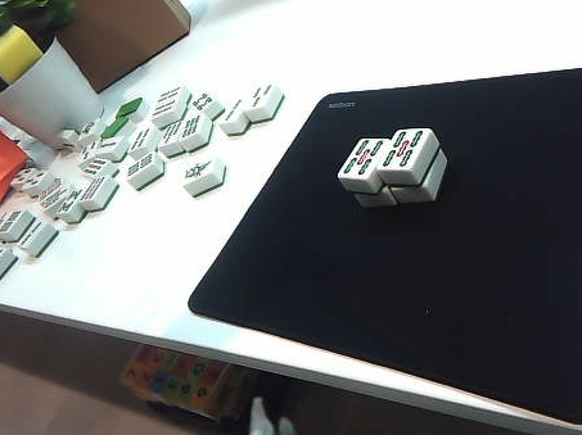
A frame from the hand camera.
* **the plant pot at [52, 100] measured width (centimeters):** 13.2
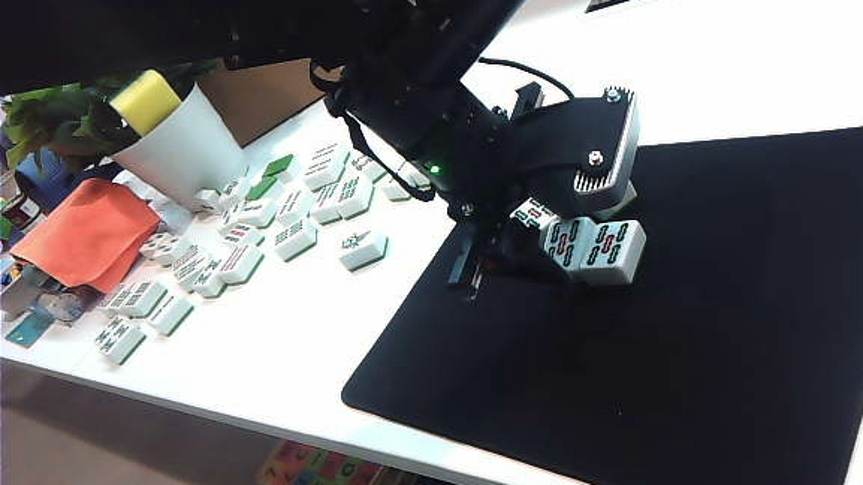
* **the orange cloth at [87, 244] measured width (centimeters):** 16.2
